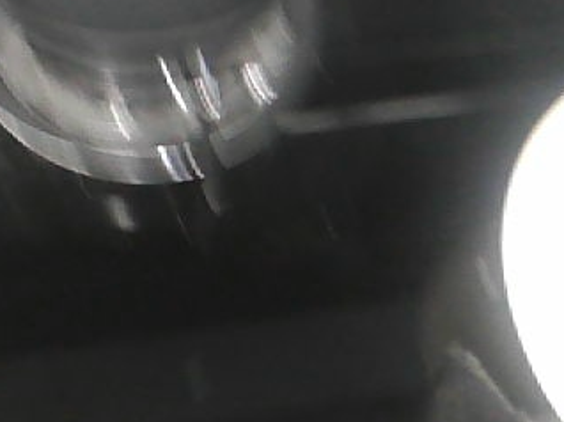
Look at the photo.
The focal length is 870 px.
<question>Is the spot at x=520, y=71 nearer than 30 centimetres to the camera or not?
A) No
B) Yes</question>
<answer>A</answer>
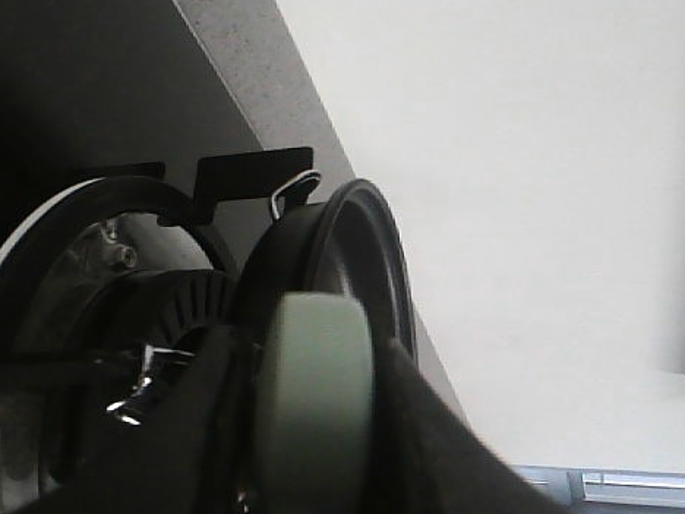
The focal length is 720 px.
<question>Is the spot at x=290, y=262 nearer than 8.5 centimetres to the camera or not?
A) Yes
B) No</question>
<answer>B</answer>
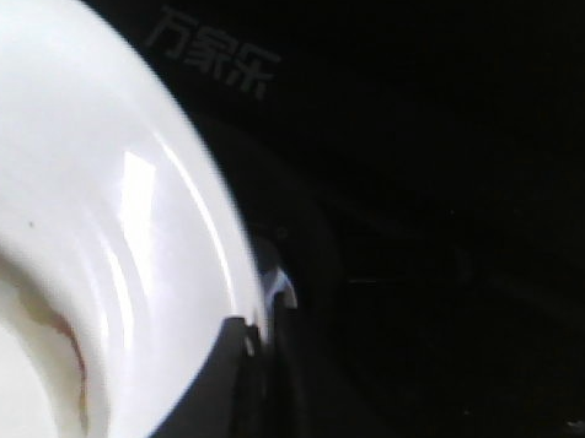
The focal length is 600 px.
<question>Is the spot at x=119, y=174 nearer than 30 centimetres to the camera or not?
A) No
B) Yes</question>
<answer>B</answer>
